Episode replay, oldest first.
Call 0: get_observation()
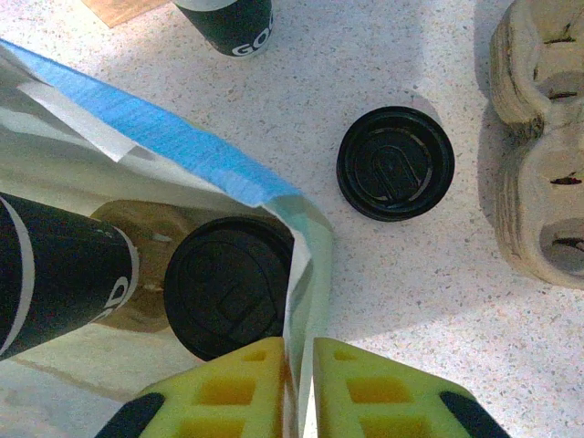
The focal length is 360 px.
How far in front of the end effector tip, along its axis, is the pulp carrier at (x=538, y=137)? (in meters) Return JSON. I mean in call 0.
{"answer_m": 0.169}
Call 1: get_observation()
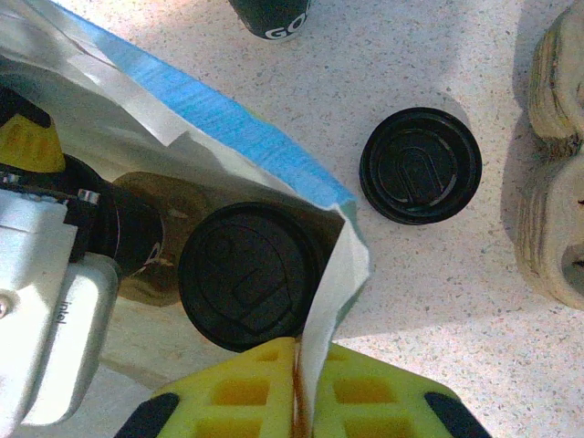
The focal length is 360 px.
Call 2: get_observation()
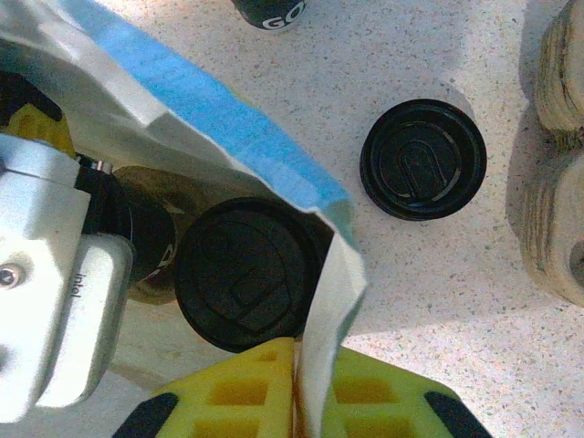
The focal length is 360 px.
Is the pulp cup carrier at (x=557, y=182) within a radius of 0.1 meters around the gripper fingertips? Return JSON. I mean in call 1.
{"answer": false}
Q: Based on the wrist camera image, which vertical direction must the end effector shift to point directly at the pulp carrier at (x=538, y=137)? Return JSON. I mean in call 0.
{"answer": "up"}
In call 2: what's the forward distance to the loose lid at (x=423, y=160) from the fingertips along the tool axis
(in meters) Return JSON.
{"answer_m": 0.205}
